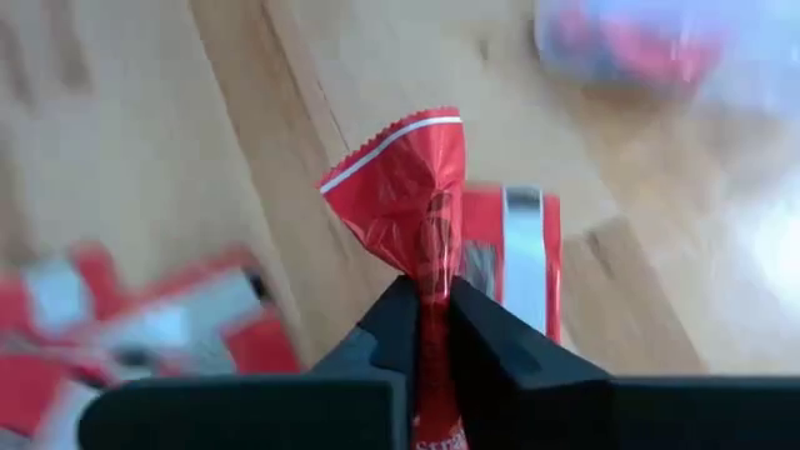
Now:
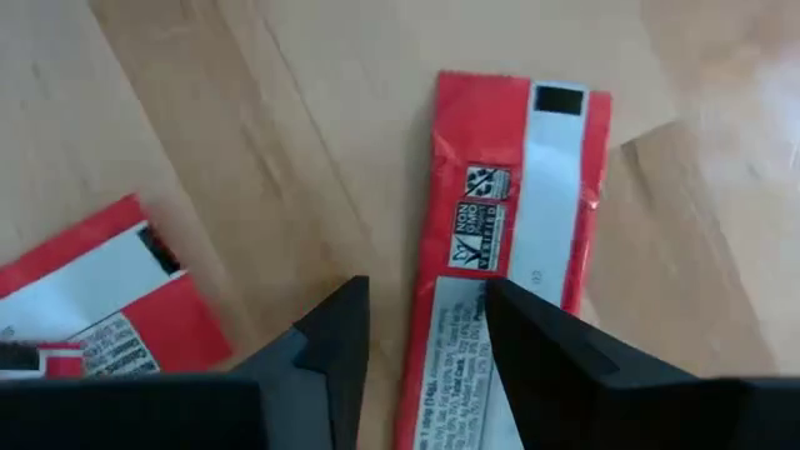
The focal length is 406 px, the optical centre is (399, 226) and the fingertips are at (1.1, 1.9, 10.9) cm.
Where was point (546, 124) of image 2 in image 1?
[521, 216]
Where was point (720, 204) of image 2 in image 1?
[664, 279]
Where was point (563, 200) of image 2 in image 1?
[535, 269]
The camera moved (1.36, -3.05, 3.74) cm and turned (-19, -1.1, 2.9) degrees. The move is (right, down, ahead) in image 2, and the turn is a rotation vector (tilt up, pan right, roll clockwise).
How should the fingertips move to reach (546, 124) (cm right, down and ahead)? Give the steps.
Same point in image 1: (521, 216)
Lens distortion: small
Corrected for the turn = (521, 216) rotated by (19, 1.1, -2.9) degrees = (534, 67)
Parallax in y = 67 − 124 = -57 px
Pixels from centre = 67 − 226 = -159 px
Depth = (focal length × move down − pixels from centre × move ahead) / parallax = (406 × (-3.05) − (-159) × 3.74) / (-57) = (-1238.3 − (-594.66)) / (-57) = -643.64 / (-57) = 11.3 cm
Right of the camera = (x − centre x) × depth / focal length = (546 − 399) × 11.3 / 406 = 4.1 cm
Down from the camera = (y − centre y) × depth / focal length = (124 − 226) × 11.3 / 406 = -2.8 cm
From the fingertips = (right, down, depth) − fingertips = (4.1, -2.8, 11.3) − (1.1, 1.9, 10.9) = (3.0, -4.7, 0.4) cm
Between the fingers? no
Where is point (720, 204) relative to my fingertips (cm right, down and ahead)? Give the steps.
Same point in image 1: (664, 279)
Lens distortion: small
Corrected for the turn = (664, 279) rotated by (19, 1.1, -2.9) degrees = (679, 128)
Parallax in y = 128 − 204 = -76 px
Pixels from centre = 128 − 226 = -98 px
Depth = (focal length × move down − pixels from centre × move ahead) / parallax = (406 × (-3.05) − (-98) × 3.74) / (-76) = (-1238.3 − (-366.52)) / (-76) = -871.78 / (-76) = 11.5 cm
Right of the camera = (x − centre x) × depth / focal length = (720 − 399) × 11.5 / 406 = 9.1 cm
Down from the camera = (y − centre y) × depth / focal length = (204 − 226) × 11.5 / 406 = -0.6 cm
From the fingertips = (right, down, depth) − fingertips = (9.1, -0.6, 11.5) − (1.1, 1.9, 10.9) = (8.0, -2.5, 0.6) cm
Between the fingers? no
